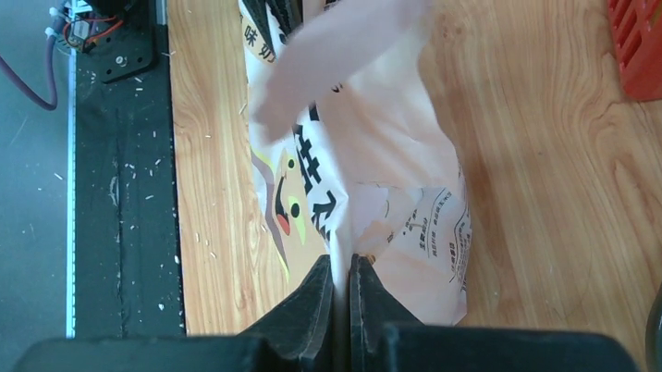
So is the bag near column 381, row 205 left of the fingers, or right of them? Reply in plain English. That's right.
how far forward must the claw go to be level with the bag
(Unit: centimeters) Reply in plain English. About 1.9 cm, forward only.
